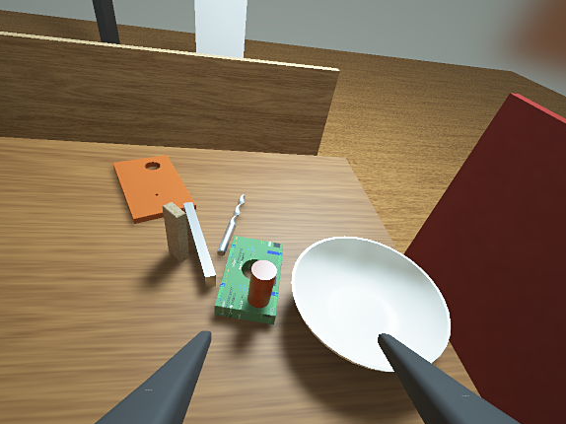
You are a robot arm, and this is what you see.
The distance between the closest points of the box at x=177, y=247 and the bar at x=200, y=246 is 0.9 cm.
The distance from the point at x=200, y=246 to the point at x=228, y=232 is 5.1 cm.
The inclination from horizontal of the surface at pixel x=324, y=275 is 34°.
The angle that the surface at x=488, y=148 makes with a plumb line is 0°.
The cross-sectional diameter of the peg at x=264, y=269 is 2.5 cm.
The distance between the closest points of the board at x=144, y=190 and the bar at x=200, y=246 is 0.5 cm.
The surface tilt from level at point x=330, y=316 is 2°.
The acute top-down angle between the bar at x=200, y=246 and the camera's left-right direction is 67°.
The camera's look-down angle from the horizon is 39°.
